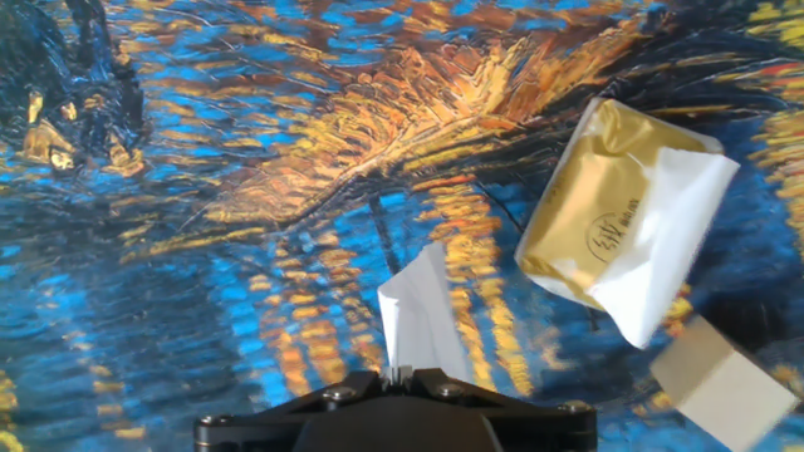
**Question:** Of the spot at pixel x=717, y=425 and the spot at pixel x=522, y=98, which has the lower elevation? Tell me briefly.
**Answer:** The one that's lower is the spot at pixel x=522, y=98.

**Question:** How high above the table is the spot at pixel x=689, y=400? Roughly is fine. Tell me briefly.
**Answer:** Measured up from the table, the spot at pixel x=689, y=400 is at 5 cm.

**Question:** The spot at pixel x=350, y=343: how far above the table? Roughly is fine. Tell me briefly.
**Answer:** The spot at pixel x=350, y=343 is 0 cm above the table.

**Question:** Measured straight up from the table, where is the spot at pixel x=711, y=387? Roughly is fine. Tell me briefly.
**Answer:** Measured up from the table, the spot at pixel x=711, y=387 is at 6 cm.

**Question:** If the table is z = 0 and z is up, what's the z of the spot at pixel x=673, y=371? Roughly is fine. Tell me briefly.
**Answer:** The spot at pixel x=673, y=371 is 3 cm above the table.

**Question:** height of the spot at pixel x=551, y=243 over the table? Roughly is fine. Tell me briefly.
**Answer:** Measured up from the table, the spot at pixel x=551, y=243 is at 5 cm.

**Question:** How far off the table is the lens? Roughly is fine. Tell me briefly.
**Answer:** The camera is 41 cm above the table.

